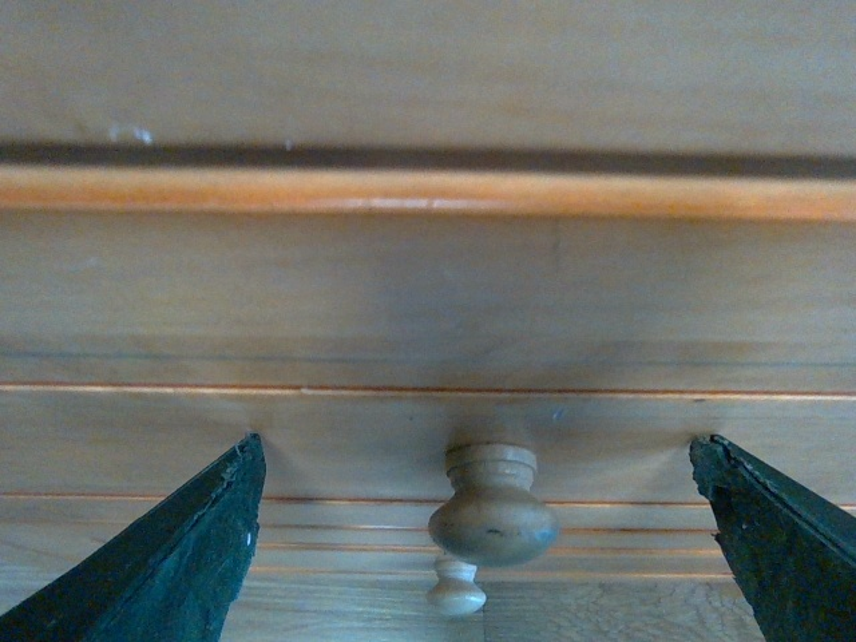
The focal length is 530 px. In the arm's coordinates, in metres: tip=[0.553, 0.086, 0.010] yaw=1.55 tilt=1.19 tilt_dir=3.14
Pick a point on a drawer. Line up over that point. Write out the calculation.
Drawer: at (335, 306)
Where the gripper would land: (470, 447)
Offset right in the picture ≈ -0.017 m
Offset up in the picture ≈ -0.004 m
Picture right, in the arm's axes = (cos(yaw), sin(yaw)) = (cos(1.55), sin(1.55)) = (0.021, 1.000)
Picture up, in the arm's axes = (-sin(yaw), cos(yaw)) = (-1.000, 0.021)
Move = offset right × picture right + offset up × picture up = -0.017 × (0.021, 1.000) + (-0.004) × (-1.000, 0.021) = (0.004, -0.017) m
Target = tip + move = (0.553, 0.086) + (0.004, -0.017) = (0.557, 0.069) m
Distance to move = √(0.004² + (-0.017)²) = 0.017 m
Lined up before moving (within 0.02 m)? 0.017 < 0.02, so yes
